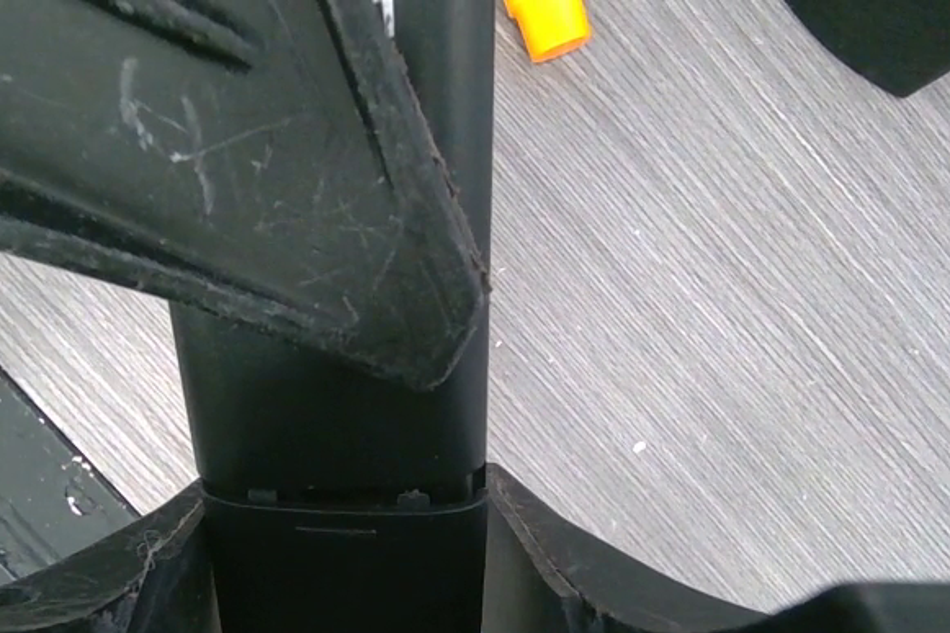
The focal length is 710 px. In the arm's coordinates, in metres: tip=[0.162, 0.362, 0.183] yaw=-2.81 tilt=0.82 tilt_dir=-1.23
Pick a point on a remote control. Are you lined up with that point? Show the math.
Remote control: pixel (334, 411)
Where the gripper would land if it went straight down: (362, 474)
Gap right in the image ≈ -0.003 m
Gap up in the image ≈ 0.018 m
Image right, in the arm's axes = (cos(yaw), sin(yaw)) = (cos(-2.81), sin(-2.81)) = (-0.946, -0.326)
Image up, in the arm's axes = (-sin(yaw), cos(yaw)) = (0.326, -0.946)
Move = gap right × image right + gap up × image up = -0.003 × (-0.946, -0.326) + 0.018 × (0.326, -0.946) = (0.009, -0.016) m
Goal = tip + move = (0.162, 0.362) + (0.009, -0.016) = (0.171, 0.346) m
Distance to move = √(0.009² + (-0.016)²) = 0.018 m
Lined up (within 0.02 m)? 0.018 < 0.02, so yes
